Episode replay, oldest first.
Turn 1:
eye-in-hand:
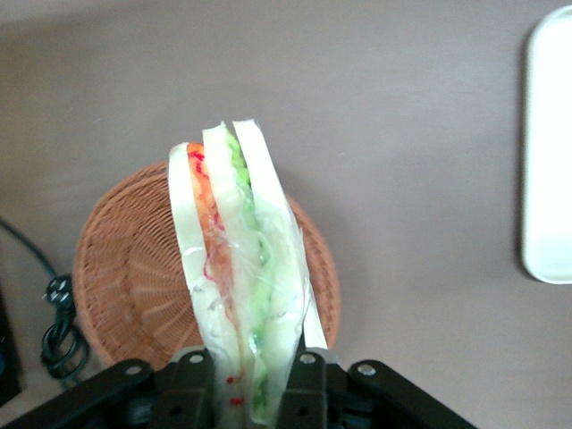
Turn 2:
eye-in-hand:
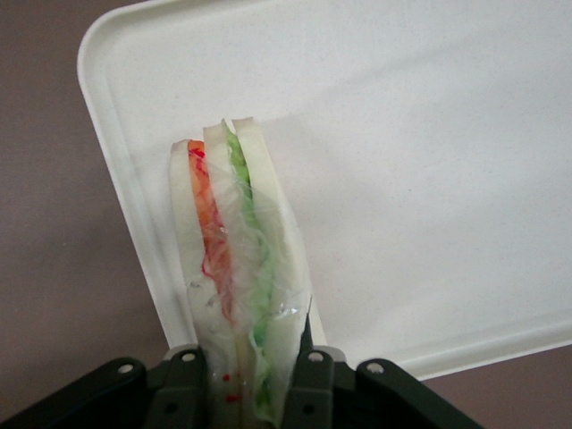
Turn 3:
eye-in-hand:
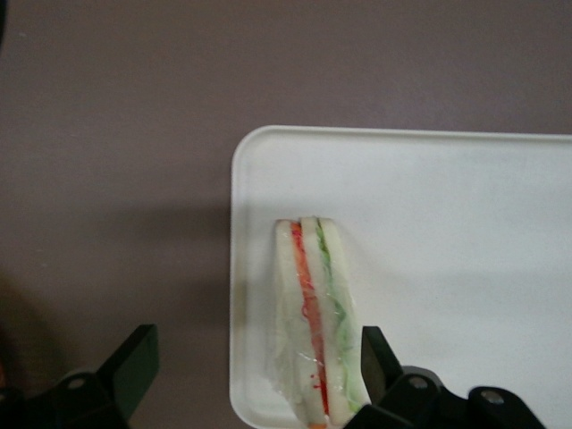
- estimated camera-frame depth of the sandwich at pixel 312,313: 23.6 cm
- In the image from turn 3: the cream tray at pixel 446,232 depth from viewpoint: 28.5 cm
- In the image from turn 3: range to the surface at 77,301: 31.9 cm
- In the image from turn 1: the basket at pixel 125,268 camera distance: 41.9 cm
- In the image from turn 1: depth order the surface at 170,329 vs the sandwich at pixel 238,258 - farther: The surface at 170,329
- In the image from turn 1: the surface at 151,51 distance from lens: 38.1 cm
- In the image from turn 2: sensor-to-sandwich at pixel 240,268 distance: 12.6 cm
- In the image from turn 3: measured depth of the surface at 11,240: 31.5 cm
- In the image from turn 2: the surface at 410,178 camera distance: 22.1 cm
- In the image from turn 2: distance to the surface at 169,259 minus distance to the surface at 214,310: 10.1 cm
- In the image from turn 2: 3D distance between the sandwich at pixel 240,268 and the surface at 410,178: 14.1 cm
